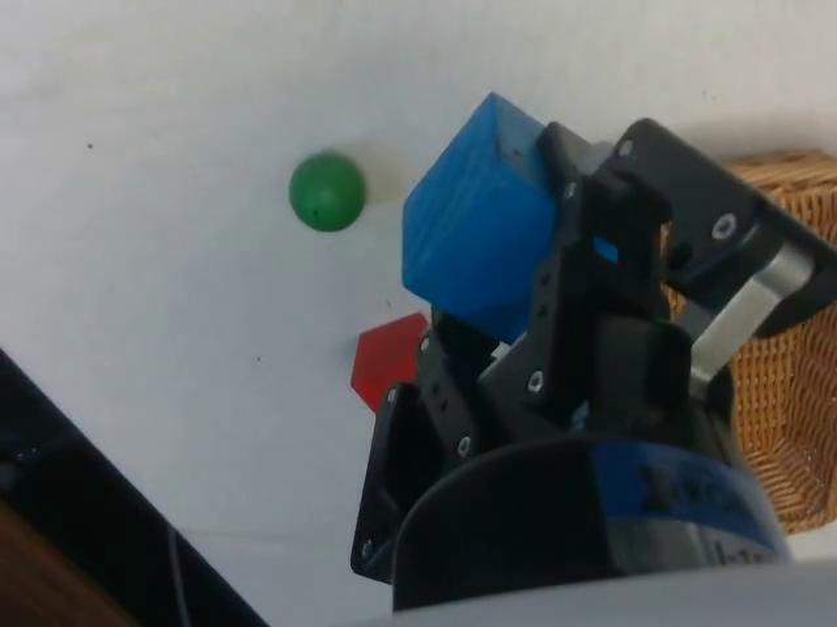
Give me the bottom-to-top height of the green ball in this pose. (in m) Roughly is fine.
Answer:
0.04
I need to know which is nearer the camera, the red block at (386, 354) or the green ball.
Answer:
green ball
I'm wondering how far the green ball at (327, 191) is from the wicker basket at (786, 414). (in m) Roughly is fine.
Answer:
0.35
